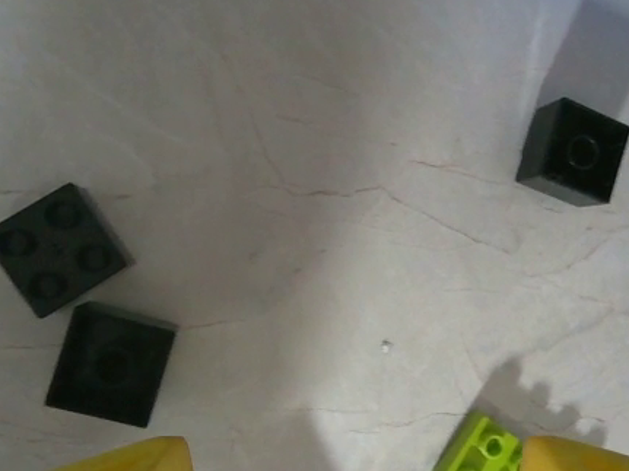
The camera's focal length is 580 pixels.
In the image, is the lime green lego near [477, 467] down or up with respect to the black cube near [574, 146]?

down

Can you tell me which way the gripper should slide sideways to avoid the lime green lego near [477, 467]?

left

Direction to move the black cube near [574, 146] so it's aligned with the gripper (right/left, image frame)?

left

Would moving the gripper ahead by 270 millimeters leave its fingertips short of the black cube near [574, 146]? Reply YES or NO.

NO

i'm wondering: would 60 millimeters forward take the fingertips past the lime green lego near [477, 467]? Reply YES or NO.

NO

